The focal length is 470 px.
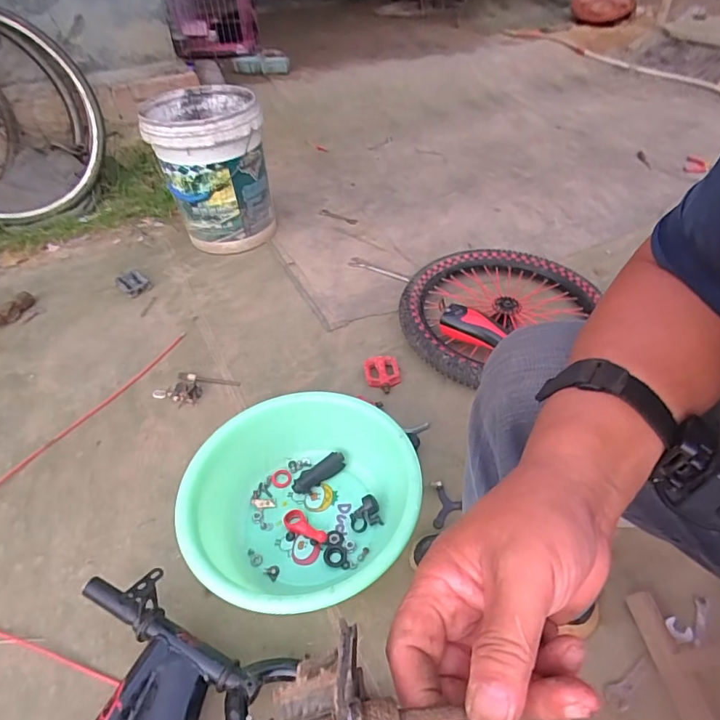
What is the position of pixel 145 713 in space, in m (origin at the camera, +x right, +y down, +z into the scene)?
(-0.255, 0.425, 0.561)

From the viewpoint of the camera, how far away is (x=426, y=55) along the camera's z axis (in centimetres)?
196.0

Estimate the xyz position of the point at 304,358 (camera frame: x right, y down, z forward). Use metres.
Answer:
(-0.124, -0.001, 1.078)

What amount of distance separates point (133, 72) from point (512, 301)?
1.65 metres

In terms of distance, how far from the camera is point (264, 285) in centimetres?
130.5

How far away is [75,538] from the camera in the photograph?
786 mm

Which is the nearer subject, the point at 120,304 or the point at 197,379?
the point at 197,379

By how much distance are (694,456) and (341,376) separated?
2.681 ft

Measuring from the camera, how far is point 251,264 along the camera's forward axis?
1372mm

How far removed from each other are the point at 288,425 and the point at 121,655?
15.60 inches

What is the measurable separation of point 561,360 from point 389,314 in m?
0.82

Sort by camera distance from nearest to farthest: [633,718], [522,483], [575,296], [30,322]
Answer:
[522,483]
[633,718]
[575,296]
[30,322]

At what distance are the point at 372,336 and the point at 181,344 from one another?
45.4 cm

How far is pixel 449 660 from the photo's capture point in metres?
0.21

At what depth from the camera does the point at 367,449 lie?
31.54 inches

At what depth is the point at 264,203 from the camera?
4.569 ft

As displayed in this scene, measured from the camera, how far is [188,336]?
1.17 m

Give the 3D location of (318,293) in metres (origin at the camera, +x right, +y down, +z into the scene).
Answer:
(-0.106, -0.172, 1.248)

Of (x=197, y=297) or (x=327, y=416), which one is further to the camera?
(x=197, y=297)

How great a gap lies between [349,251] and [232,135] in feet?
1.35

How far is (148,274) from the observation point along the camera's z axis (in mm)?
1371

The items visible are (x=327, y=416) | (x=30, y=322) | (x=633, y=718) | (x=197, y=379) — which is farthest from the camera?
(x=30, y=322)

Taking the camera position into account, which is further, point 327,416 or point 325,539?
point 327,416
